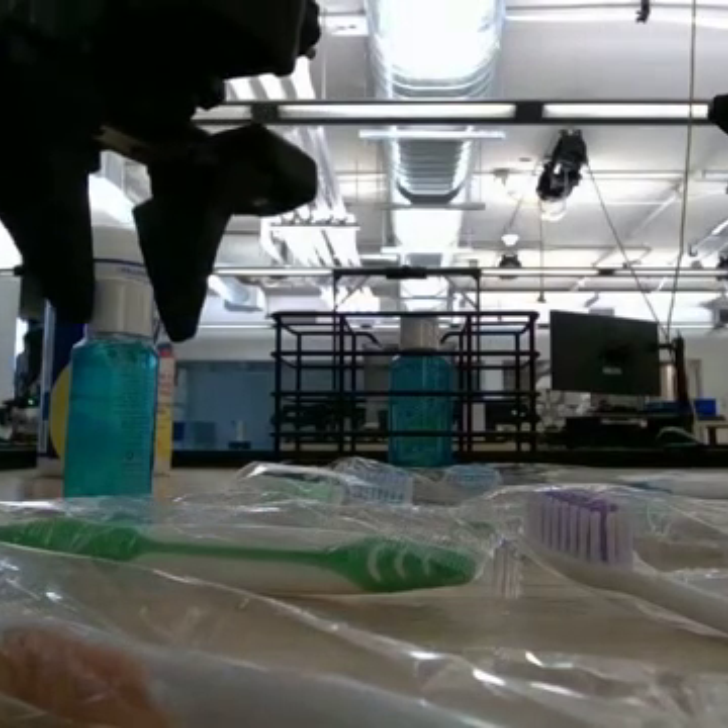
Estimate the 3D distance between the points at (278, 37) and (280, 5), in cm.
1.1
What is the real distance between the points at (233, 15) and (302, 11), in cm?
2.9
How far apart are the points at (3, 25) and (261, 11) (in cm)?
7.9
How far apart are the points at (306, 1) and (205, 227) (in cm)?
9.5
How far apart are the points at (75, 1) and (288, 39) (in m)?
0.07
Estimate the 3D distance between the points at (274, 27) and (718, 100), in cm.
27.8
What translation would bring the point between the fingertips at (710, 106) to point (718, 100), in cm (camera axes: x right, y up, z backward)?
0.2, 0.1, 0.5
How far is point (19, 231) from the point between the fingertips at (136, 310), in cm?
4.4
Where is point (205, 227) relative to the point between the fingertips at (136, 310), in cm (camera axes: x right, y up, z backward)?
1.6, 3.6, -2.9
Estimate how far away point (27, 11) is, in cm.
20.7
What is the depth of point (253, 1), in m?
0.22
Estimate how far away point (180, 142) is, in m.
0.28
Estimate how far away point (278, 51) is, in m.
0.25
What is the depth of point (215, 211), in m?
0.27
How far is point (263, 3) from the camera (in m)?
0.23
